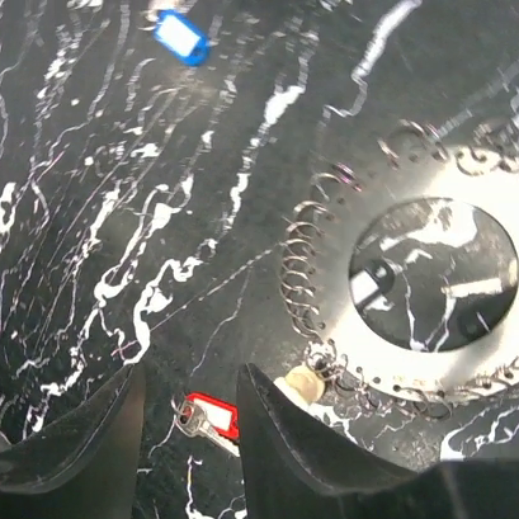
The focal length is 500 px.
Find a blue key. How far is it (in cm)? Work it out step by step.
Position in the image: (175, 32)
Opposite edges: (170, 49), (192, 25)
Apparent span = √((192 − 170)² + (49 − 25)²) = 33 px
True span ≈ 2.1 cm
Depth = focal length × true span / apparent span = 500 × 2.1 / 33 = 31.8 cm
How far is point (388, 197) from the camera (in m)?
0.282
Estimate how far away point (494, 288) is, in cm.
26.4
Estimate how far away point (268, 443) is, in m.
0.088
